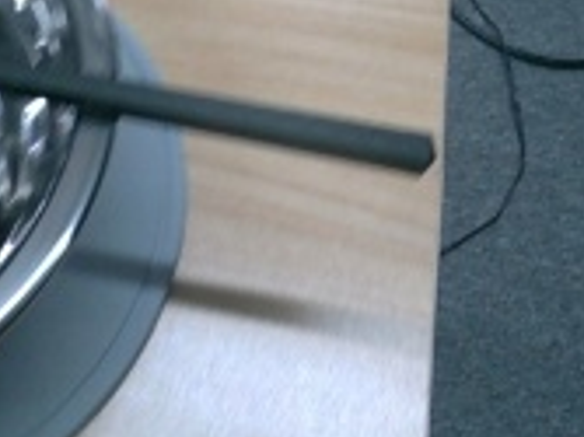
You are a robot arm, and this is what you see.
checking depth order, pixel (480, 180) or pixel (187, 124) nearer the camera?
1) pixel (187, 124)
2) pixel (480, 180)
1
How far back from the lens is pixel (365, 330)?
1) 17.5 cm
2) 25.6 cm
3) 37.4 cm
1
What's the range from the camera to pixel (582, 379)?
1) 87.5 cm
2) 25.9 cm
3) 160.8 cm
4) 47.6 cm
1
distance camera pixel (550, 173)
1) 99.1 cm
2) 196.1 cm
1
Tell me how far into the scene pixel (319, 145) sits, measured from the camera.
1) 8.6 cm
2) 18.9 cm
3) 12.7 cm
3
